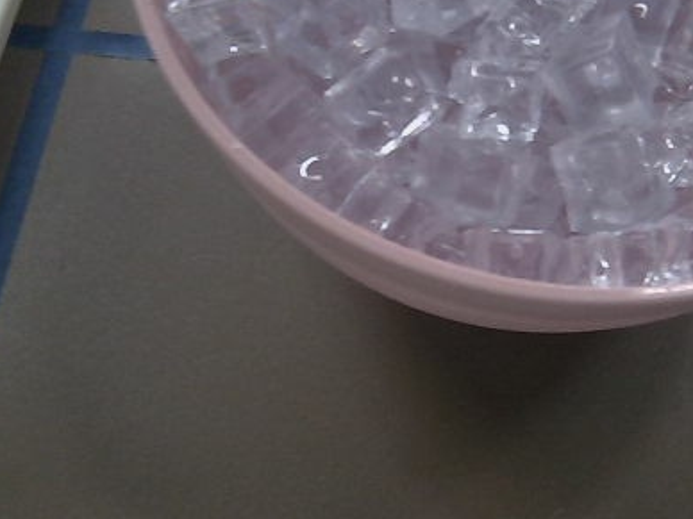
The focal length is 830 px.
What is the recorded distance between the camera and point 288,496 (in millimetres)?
228

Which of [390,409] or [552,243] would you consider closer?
[552,243]

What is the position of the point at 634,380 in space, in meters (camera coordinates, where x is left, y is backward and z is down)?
(-0.085, -0.240, 0.036)

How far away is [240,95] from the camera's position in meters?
0.200

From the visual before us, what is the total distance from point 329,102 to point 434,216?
0.126ft

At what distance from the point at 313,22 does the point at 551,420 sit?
0.128m

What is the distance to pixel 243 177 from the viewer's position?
0.560 feet

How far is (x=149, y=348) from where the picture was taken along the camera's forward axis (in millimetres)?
247

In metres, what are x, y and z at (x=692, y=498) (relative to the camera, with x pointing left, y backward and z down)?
(-0.097, -0.225, 0.067)

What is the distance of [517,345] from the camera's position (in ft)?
0.803

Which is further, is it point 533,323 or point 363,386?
point 363,386

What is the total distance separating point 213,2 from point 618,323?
0.395ft

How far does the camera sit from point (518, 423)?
0.772 ft

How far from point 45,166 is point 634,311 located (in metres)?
0.192

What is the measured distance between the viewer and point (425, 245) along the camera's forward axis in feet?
0.655

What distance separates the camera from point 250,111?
0.654 ft

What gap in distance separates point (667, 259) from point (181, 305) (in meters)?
0.140

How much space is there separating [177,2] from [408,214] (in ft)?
0.236

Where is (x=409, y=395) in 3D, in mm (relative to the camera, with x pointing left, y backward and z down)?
(-18, -239, 39)

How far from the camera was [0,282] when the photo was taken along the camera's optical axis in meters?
0.256

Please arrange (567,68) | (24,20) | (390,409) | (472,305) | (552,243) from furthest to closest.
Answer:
(24,20), (390,409), (567,68), (552,243), (472,305)

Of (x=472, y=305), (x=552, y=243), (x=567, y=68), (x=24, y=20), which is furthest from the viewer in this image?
(x=24, y=20)
